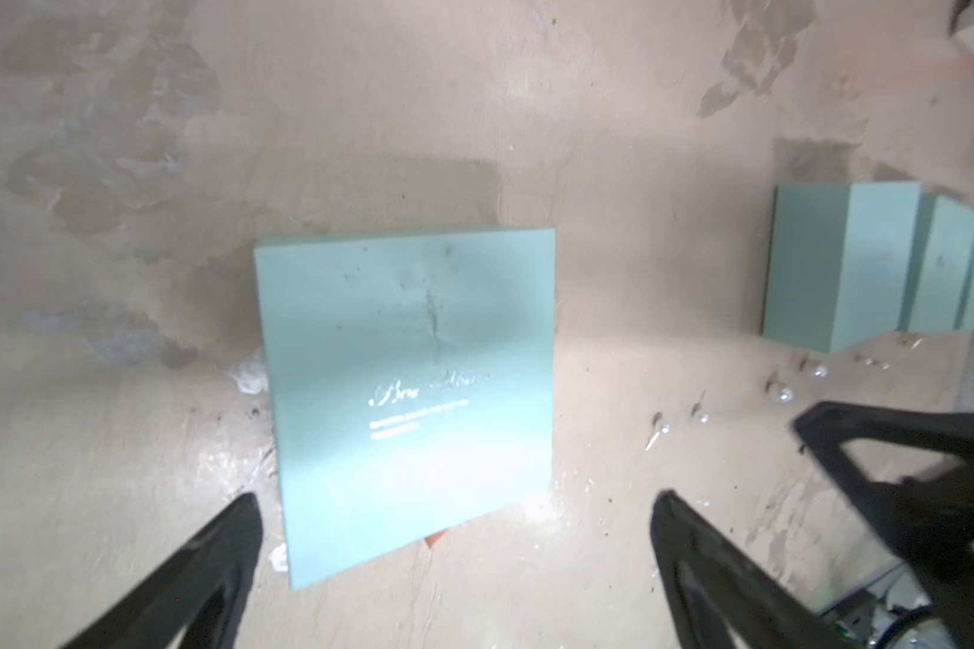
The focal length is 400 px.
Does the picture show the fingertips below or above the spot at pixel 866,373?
Below
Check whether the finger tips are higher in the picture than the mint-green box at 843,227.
Nope
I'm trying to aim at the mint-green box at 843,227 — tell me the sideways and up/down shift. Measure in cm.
21.4 centimetres right, 1.4 centimetres up
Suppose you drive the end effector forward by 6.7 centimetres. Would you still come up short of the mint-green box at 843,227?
Yep
